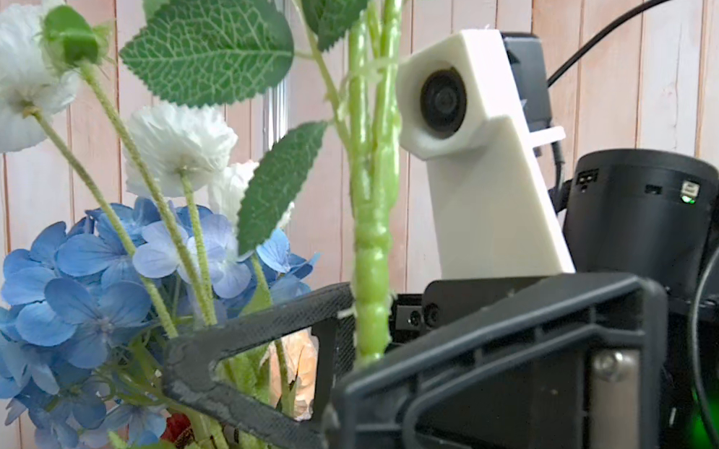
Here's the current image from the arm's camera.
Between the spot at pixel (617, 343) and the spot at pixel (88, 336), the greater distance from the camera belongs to the spot at pixel (88, 336).
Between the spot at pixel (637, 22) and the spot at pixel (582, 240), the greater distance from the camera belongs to the spot at pixel (637, 22).
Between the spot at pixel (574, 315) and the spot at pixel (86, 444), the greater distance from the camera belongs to the spot at pixel (86, 444).
